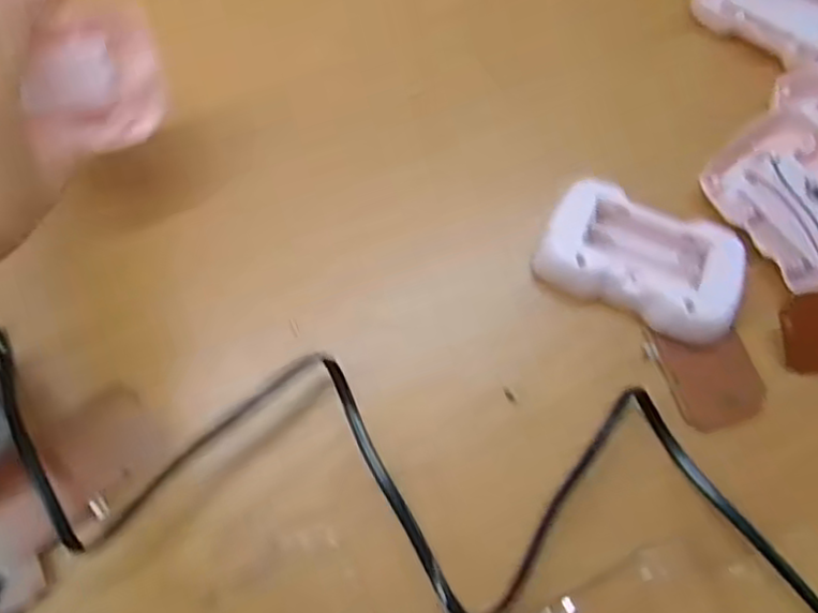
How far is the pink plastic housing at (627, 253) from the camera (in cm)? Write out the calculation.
Endpoints: (546, 226), (742, 303)
Physical span ≈ 9.3 cm
Span in pixels = √((742 − 546)² + (303 − 226)²) = 211 px
Focal length ≈ 720 px
Depth = focal length × physical span / span in pixels = 720 × 9.3 / 211 = 31.7 cm
